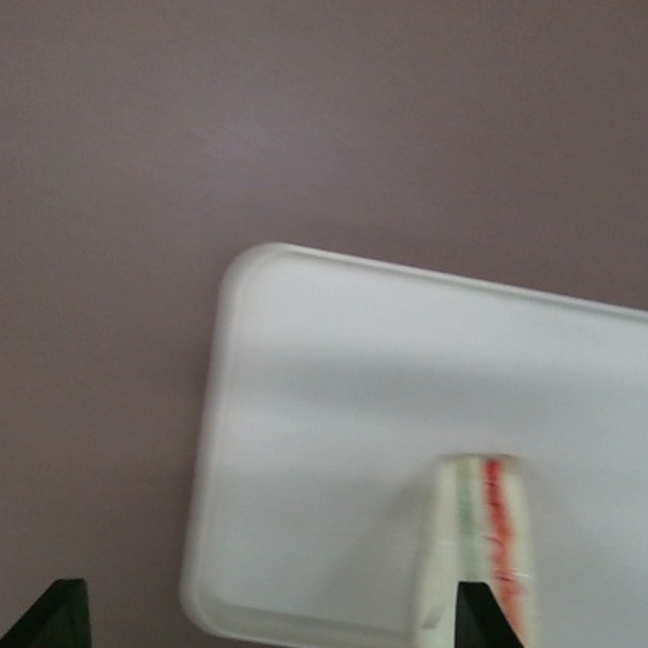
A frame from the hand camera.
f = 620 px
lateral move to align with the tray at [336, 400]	right: 2.1 cm
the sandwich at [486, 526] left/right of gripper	right
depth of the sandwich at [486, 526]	40.9 cm
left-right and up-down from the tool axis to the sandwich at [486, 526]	right: 12.1 cm and down: 7.8 cm
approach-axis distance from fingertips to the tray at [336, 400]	23.5 cm
